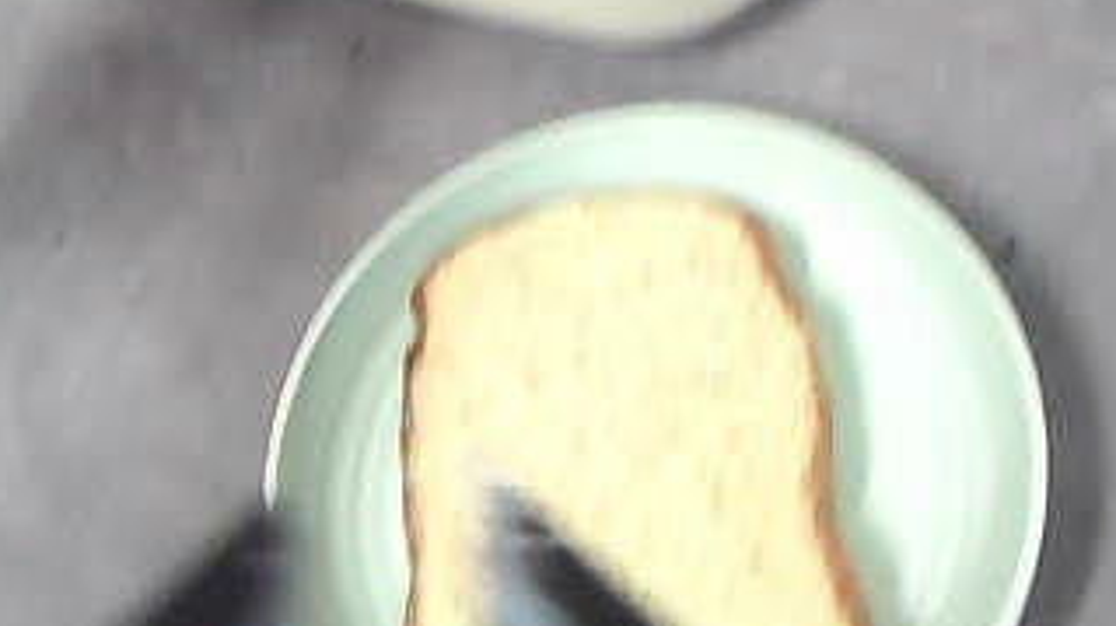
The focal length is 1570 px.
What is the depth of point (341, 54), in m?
0.531
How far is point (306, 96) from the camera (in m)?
0.528
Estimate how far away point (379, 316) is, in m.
0.453
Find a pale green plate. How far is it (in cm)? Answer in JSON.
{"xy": [925, 361], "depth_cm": 40.1}
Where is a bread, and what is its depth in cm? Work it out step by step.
Location: (617, 368)
Edges: (406, 487), (825, 428)
Size in pixels = sqrt((825 - 406)^2 + (487 - 428)^2) = 423 px
Physical size: about 11.1 cm
Depth = focal length * physical size / size in pixels = 1570 * 11.1 / 423 = 41.2 cm
